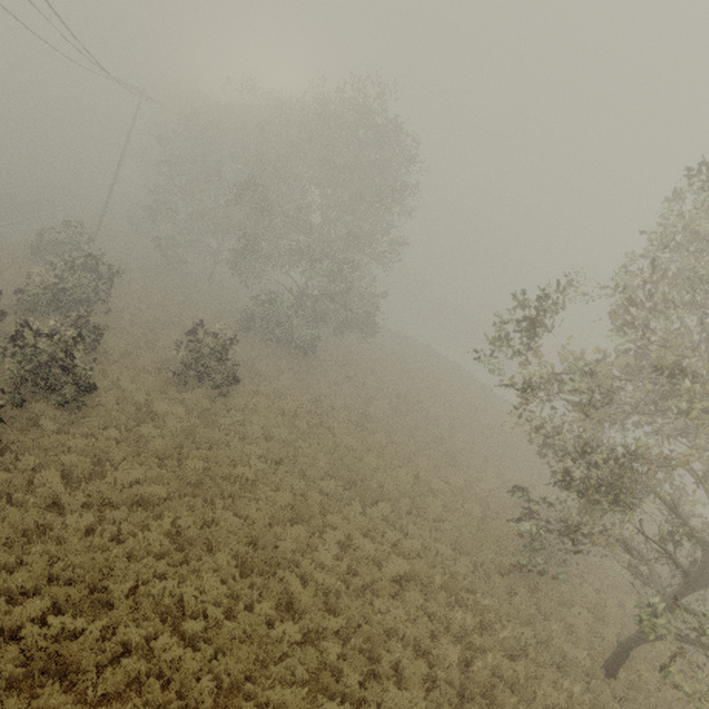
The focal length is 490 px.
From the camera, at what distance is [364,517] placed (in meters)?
14.8

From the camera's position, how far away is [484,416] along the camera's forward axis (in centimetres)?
3156

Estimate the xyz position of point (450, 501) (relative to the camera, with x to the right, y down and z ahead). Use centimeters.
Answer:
(353, 552, 1815)

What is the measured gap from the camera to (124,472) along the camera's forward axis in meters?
12.1

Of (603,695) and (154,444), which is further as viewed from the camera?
(154,444)

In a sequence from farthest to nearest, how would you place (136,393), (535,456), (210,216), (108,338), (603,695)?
(210,216) > (535,456) > (108,338) > (136,393) > (603,695)

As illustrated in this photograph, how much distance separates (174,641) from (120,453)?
6300mm

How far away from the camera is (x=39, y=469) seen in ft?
37.7

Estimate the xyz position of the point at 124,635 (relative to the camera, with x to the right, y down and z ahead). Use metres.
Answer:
(-4.18, 5.11, 8.20)

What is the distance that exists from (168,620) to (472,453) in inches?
675

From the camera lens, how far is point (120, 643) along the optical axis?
26.6 feet

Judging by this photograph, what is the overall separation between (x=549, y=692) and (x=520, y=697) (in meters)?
0.69

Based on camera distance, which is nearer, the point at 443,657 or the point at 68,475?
the point at 443,657

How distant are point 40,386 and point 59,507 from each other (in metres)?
4.36

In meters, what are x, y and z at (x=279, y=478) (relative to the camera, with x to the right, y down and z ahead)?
(-2.45, 4.08, 15.58)

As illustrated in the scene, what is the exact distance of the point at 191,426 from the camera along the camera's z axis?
51.3 feet

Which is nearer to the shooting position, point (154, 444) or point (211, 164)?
point (154, 444)

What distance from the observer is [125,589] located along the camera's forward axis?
887cm

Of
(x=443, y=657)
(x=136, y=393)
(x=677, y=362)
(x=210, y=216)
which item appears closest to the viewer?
(x=677, y=362)
